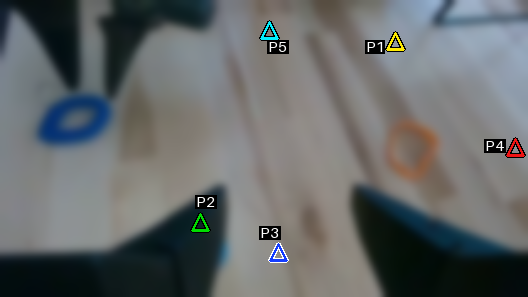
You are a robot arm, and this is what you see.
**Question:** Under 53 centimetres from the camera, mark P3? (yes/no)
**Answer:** yes

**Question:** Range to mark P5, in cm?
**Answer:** 32.7 centimetres

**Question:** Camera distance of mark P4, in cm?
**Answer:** 29.4 centimetres

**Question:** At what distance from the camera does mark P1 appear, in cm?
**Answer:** 35.0 centimetres

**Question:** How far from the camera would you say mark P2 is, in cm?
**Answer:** 7.2 centimetres

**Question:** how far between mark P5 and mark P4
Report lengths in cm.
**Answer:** 30.9 centimetres

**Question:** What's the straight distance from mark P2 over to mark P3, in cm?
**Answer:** 15.6 centimetres

